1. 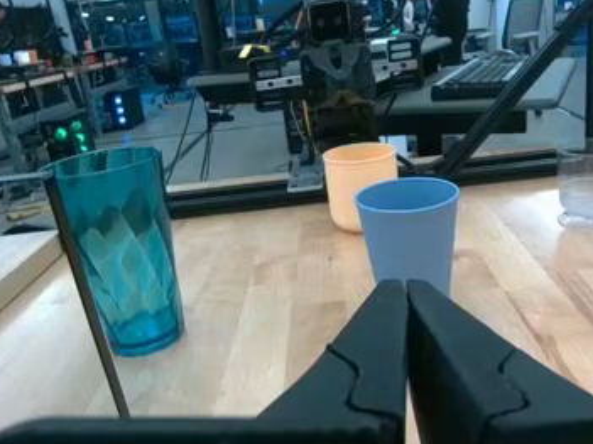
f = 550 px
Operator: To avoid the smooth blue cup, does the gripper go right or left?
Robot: Left
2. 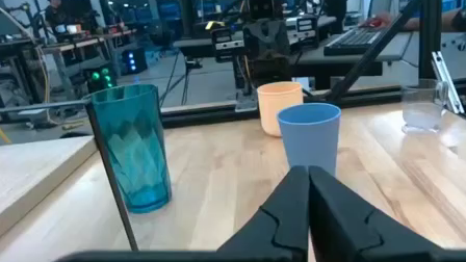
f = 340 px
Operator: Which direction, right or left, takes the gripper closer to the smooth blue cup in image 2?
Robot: Right
